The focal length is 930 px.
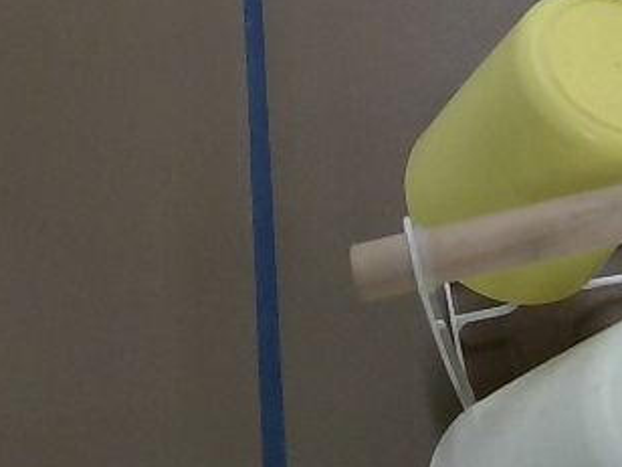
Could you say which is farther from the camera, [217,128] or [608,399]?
[217,128]

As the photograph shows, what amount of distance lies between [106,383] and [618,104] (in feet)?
0.871

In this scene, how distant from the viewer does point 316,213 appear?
1.391 feet

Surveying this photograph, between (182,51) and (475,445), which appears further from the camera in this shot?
(182,51)

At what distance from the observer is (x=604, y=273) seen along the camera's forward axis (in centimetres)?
37.4

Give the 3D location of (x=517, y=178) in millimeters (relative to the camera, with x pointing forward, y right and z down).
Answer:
(252, 57, -15)

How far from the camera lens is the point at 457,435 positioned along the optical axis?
0.258 meters

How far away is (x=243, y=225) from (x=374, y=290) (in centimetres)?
22.3

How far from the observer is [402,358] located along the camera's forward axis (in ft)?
1.270

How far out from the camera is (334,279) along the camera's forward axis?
40.9 cm

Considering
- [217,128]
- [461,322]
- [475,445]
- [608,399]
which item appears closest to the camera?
[608,399]

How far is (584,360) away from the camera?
21.0 centimetres

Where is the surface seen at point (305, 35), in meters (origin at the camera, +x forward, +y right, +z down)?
(0.463, -0.003, -0.098)

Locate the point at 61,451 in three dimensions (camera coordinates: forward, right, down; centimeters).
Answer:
(41.1, -10.2, 9.0)

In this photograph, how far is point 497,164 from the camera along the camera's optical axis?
255mm

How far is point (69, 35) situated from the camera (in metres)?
0.501

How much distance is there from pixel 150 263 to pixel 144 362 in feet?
0.150

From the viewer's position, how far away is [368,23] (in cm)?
45.7

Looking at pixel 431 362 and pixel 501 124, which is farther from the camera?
pixel 431 362

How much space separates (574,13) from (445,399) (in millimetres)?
182

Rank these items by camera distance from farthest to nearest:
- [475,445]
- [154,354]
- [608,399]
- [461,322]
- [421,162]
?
[154,354] → [461,322] → [421,162] → [475,445] → [608,399]

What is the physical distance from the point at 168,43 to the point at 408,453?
24.1 cm

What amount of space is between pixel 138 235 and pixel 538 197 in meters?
0.238
